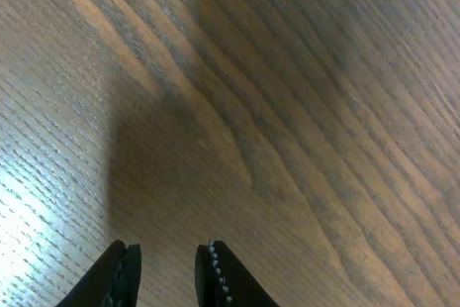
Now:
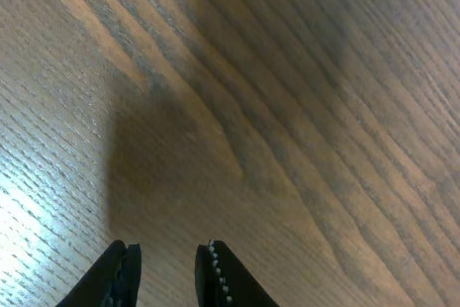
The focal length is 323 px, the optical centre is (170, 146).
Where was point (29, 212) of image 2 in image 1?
[41, 217]
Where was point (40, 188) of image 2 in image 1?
[52, 194]
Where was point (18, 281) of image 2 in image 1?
[29, 286]
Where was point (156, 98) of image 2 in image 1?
[168, 105]
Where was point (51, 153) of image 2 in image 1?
[64, 159]
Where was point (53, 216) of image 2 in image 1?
[65, 221]
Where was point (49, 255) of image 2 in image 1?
[60, 261]
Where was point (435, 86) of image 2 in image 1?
[443, 96]
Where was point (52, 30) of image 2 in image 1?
[67, 37]
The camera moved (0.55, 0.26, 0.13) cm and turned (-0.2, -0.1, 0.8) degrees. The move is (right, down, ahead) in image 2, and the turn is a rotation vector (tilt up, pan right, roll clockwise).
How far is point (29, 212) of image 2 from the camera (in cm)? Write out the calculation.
Same point in image 1: (41, 217)
Lens distortion: small
Without the rotation = (41, 217) rotated by (0.2, 0.1, -0.8) degrees = (43, 218)
Parallax in x = 43 − 29 = 14 px
Pixels from centre = 43 − 170 = -127 px
Depth = (focal length × move right − pixels from centre × move ahead) ÷ parallax = (323 × 0.55 − (-127) × 0.13) ÷ 14 = (177.65 − (-16.51)) ÷ 14 = 194.16 ÷ 14 = 13.9 cm
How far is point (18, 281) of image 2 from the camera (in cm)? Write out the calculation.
Same point in image 1: (29, 286)
Lens distortion: small
Without the rotation = (29, 286) rotated by (0.2, 0.1, -0.8) degrees = (32, 287)
Parallax in x = 32 − 18 = 14 px
Pixels from centre = 32 − 170 = -138 px
Depth = (focal length × move right − pixels from centre × move ahead) ÷ parallax = (323 × 0.55 − (-138) × 0.13) ÷ 14 = (177.65 − (-17.94)) ÷ 14 = 195.59 ÷ 14 = 14.0 cm
